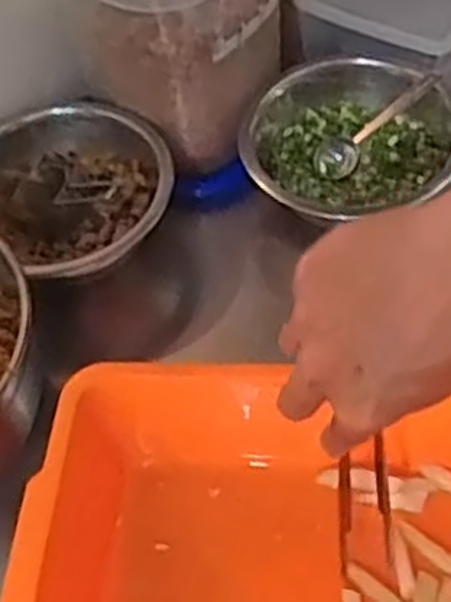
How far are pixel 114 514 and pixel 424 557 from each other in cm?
20.0

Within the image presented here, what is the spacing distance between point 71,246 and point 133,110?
0.381 ft

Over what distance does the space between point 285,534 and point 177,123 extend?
32.8cm

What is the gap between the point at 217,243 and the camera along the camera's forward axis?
0.76 meters

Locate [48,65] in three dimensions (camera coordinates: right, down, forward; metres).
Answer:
(-0.137, -0.183, 0.730)

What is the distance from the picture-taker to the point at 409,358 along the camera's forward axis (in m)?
0.34

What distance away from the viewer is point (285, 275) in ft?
2.35

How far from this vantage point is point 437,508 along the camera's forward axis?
0.56m

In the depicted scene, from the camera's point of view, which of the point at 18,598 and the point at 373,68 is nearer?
the point at 18,598

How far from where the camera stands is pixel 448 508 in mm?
555

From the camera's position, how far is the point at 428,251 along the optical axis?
0.33 meters

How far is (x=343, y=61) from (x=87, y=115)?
8.10 inches

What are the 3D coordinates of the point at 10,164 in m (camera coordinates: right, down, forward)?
(-0.170, -0.108, 0.740)

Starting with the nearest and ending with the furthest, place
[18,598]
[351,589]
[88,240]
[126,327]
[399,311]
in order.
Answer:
1. [399,311]
2. [18,598]
3. [351,589]
4. [88,240]
5. [126,327]

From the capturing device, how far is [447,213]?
1.074 ft

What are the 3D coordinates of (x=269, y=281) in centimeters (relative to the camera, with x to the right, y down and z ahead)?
(3.6, -1.5, 72.4)

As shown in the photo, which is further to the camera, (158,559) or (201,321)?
(201,321)

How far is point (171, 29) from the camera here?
2.108 feet

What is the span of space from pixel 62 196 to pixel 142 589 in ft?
0.99

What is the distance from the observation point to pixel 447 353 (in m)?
0.34

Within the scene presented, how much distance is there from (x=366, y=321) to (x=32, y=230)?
16.51 inches

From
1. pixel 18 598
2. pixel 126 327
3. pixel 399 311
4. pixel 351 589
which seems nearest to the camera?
pixel 399 311

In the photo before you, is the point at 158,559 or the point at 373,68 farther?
the point at 373,68
